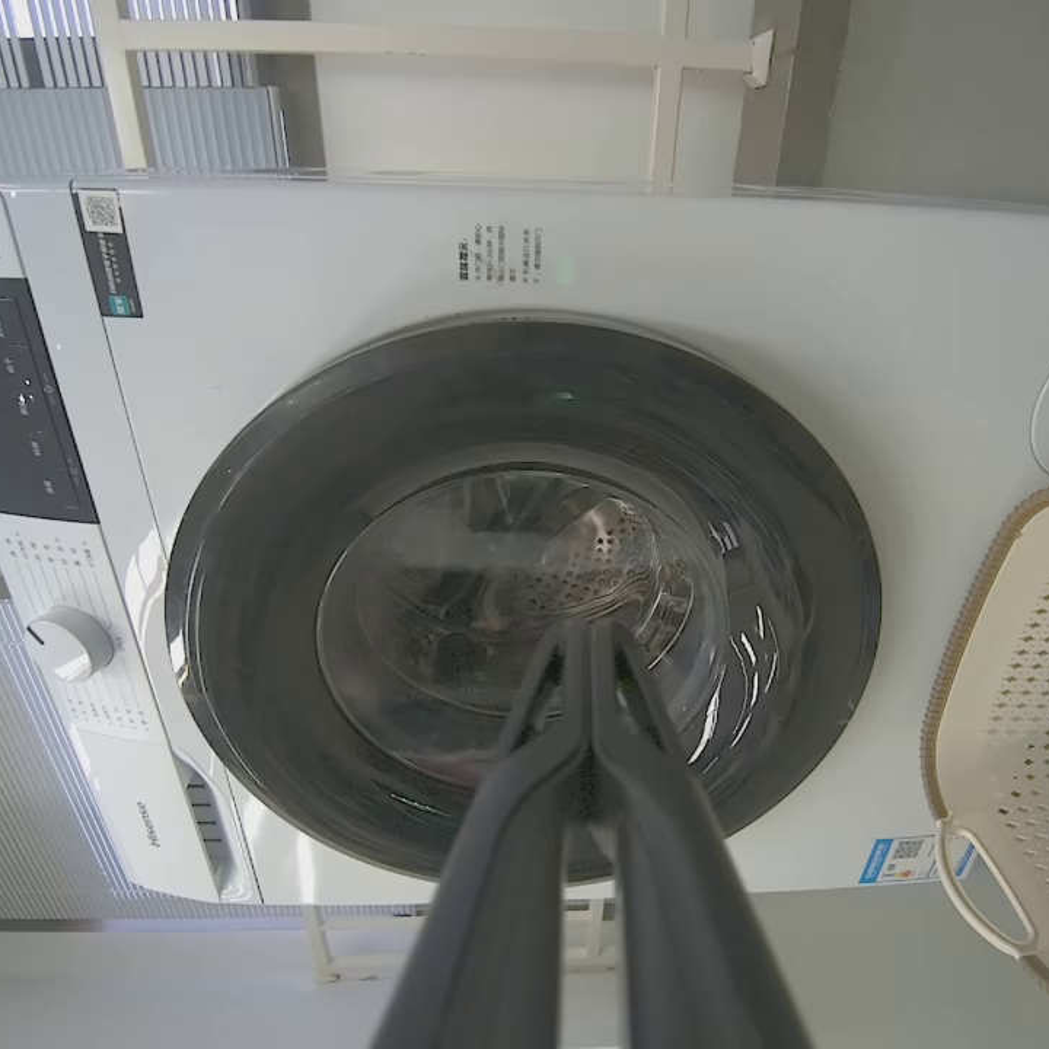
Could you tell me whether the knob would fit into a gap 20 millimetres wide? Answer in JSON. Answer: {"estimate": false}
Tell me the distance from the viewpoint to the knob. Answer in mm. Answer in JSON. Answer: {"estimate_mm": 480}
